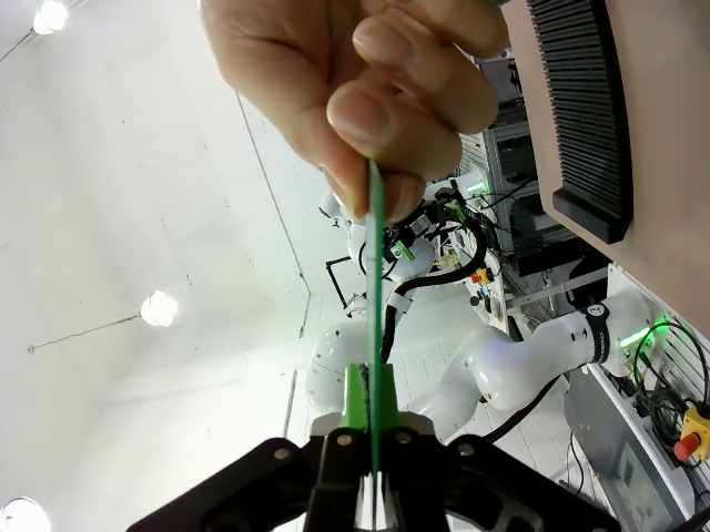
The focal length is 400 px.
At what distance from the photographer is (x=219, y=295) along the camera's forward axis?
5.527 meters

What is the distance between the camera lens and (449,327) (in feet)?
14.129

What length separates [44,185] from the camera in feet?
13.212

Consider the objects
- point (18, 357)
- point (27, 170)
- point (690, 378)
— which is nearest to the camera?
point (690, 378)

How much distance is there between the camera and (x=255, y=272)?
541.7 centimetres

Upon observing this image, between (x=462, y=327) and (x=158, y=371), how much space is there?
394.4 cm

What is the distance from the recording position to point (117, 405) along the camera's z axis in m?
4.312

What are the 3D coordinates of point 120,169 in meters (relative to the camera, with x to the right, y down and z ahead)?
(-3.126, -1.398, 4.511)

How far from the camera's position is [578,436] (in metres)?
1.058

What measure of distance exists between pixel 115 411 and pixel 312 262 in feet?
10.933

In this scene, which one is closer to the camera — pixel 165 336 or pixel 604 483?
pixel 604 483

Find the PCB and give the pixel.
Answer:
(377, 287)

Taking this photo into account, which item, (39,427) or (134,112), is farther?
(134,112)

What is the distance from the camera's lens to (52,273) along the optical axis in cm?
407.1

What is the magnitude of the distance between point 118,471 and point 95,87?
4599 mm

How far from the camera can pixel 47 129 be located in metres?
4.023

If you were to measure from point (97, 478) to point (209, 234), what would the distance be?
338.6 cm

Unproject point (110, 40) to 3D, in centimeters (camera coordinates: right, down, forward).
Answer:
(-308.8, -293.7, 369.0)
